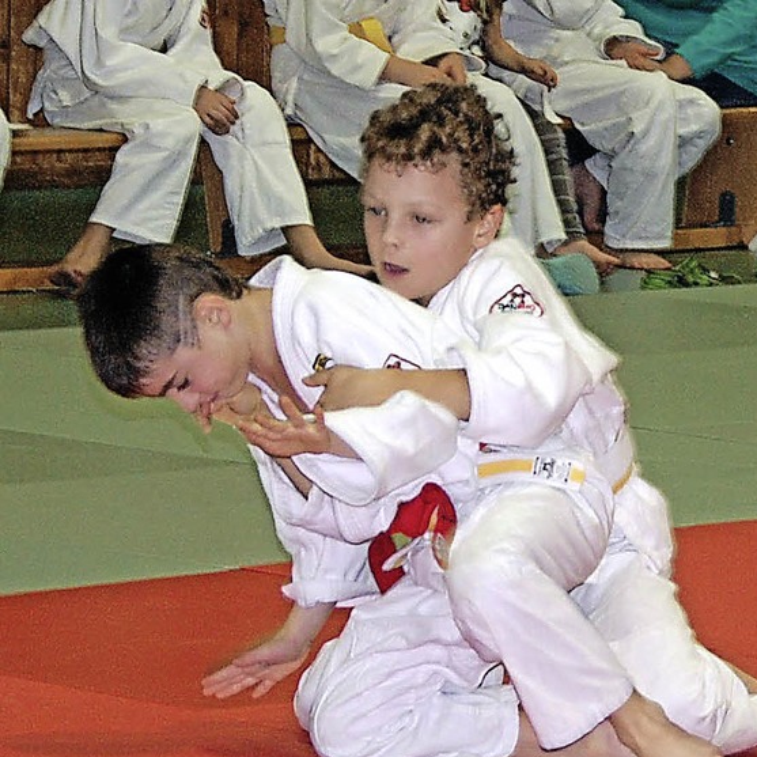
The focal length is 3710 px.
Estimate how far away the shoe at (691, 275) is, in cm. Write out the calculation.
Opposite edges: (639, 283), (740, 277)
Actual size across the line of sight ≈ 36.1 cm
Size in the image = √((740 − 639)² + (283 − 277)²) = 101 px
Depth = focal length × actual size ÷ size in the image = 3710 × 36.1 ÷ 101 = 1326.0 cm
